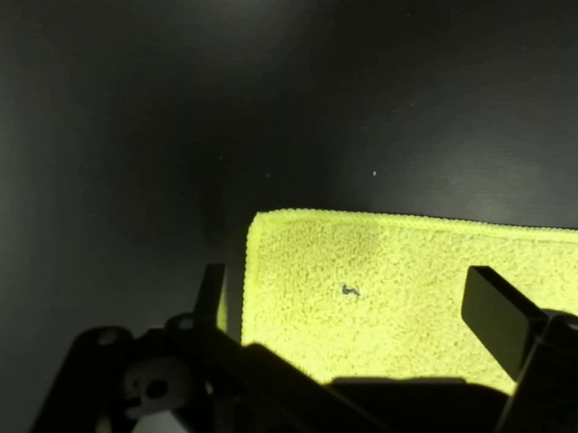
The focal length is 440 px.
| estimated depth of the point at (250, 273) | 18.8 cm |
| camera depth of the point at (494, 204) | 20.5 cm |
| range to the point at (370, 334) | 20.2 cm |
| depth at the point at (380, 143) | 18.9 cm |
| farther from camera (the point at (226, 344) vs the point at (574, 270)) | the point at (574, 270) |
